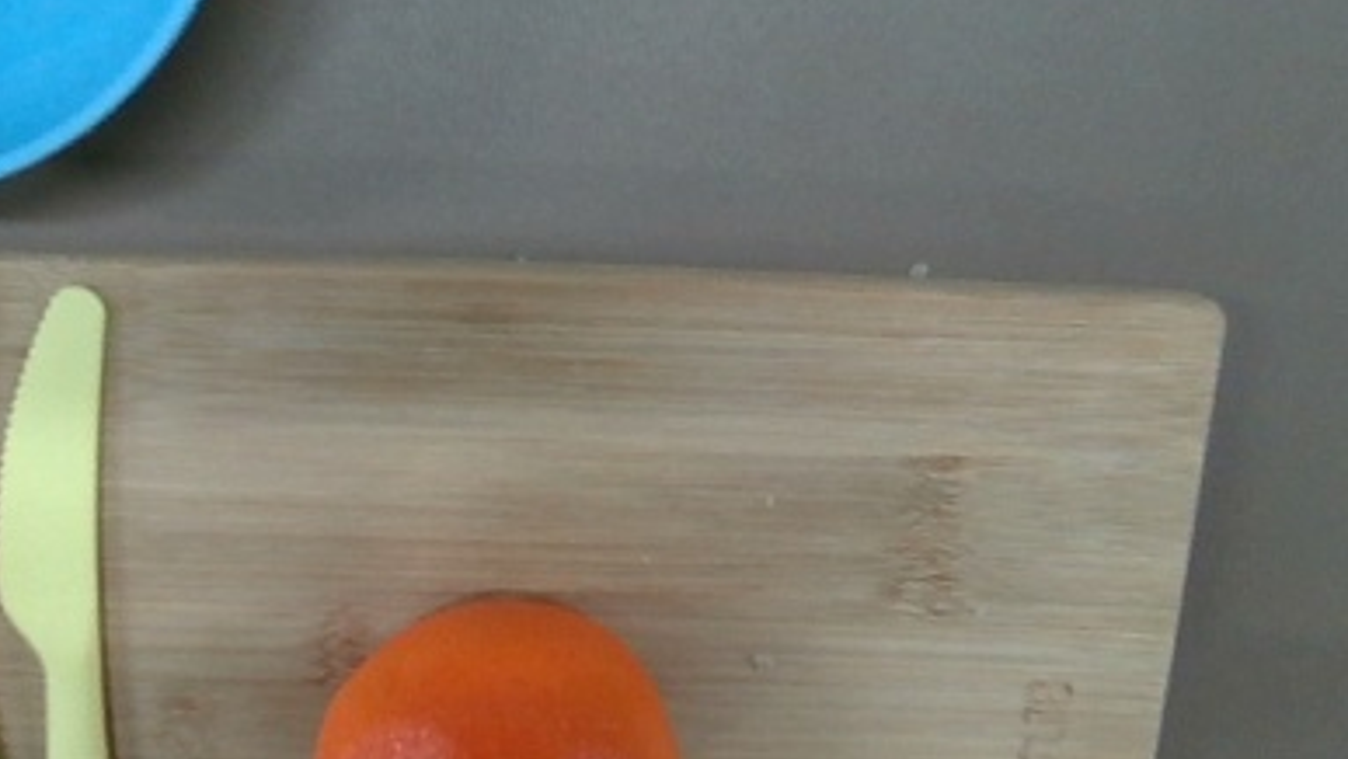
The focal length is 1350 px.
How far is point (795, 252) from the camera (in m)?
0.28
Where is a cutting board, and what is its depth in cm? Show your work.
Position in the image: (882, 517)
Edge pixels: (2, 744), (1151, 758)
Size in the image = √((1151 − 2)² + (758 − 744)²) = 1149 px
Real size ≈ 25.3 cm
Distance from the camera = focal length × real size / size in the image = 1350 × 25.3 / 1149 = 29.7 cm
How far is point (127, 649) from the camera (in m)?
0.29
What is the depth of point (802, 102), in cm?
27.6
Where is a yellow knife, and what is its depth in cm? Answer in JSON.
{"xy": [53, 492], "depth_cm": 28.0}
